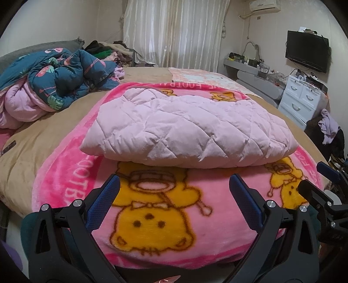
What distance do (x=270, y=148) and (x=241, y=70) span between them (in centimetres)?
239.1

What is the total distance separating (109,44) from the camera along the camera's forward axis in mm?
1712

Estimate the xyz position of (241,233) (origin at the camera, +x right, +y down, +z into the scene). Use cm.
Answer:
(13.6, 19.1, 19.4)

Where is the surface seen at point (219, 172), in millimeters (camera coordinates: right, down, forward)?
(112, 82, 306)

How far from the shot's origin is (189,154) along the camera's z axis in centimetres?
25.7

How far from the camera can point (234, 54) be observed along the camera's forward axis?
2.388m

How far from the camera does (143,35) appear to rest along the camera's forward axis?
207.6 cm

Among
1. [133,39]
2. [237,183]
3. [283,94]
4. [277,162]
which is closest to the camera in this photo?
[237,183]

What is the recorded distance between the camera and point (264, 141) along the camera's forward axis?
0.928 feet

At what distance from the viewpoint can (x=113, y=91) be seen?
673 millimetres

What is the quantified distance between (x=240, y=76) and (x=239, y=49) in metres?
1.063

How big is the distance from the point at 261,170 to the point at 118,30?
123.95 inches

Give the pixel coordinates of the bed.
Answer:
[43,139]

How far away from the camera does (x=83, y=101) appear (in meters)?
0.637

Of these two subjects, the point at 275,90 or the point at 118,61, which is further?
the point at 118,61

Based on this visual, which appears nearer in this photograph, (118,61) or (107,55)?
(107,55)

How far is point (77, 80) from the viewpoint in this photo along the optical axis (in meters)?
0.621

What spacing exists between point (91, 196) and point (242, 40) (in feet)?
11.789
